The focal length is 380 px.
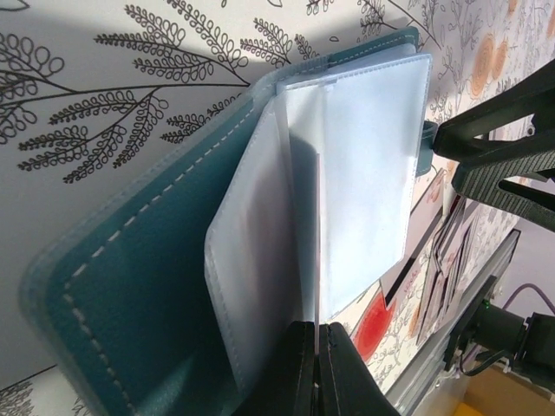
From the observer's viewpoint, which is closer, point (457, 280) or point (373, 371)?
point (373, 371)

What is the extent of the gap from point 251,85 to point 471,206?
0.298 m

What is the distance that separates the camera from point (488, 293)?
55.6 centimetres

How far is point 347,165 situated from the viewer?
123 millimetres

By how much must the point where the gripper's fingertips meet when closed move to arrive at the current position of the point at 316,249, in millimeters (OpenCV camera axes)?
(2, -22, 18)

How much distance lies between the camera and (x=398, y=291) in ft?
0.799

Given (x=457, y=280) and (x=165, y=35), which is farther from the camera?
(x=457, y=280)

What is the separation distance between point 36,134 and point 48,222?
0.64 inches

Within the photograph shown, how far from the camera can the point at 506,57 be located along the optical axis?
0.881ft

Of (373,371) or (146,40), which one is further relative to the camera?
(373,371)

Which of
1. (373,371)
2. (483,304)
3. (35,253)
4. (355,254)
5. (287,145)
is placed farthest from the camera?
(483,304)

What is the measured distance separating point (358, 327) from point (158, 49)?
181mm

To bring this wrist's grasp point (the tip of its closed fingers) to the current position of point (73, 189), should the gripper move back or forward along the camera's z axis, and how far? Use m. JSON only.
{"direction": "back", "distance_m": 0.020}

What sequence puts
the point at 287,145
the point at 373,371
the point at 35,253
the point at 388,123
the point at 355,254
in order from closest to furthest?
the point at 35,253, the point at 287,145, the point at 388,123, the point at 355,254, the point at 373,371

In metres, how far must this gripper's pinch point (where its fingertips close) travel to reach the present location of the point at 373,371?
0.197

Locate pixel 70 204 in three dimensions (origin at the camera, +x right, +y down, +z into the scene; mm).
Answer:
(-39, -1, 75)

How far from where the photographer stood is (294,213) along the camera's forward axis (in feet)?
0.358

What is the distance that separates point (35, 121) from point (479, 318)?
1.892 ft

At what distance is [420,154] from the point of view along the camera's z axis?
0.157m

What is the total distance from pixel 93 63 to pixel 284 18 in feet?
0.168

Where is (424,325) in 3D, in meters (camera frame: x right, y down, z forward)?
(0.137, 0.109, 0.337)

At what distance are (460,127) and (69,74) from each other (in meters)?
0.136

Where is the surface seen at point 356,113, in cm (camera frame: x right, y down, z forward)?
(2.5, -3.0, 11.6)

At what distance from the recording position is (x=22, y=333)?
76 millimetres

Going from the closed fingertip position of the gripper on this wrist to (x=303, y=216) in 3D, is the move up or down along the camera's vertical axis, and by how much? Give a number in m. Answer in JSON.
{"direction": "up", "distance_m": 0.032}

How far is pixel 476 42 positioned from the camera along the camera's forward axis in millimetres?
211

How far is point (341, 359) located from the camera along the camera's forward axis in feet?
0.231
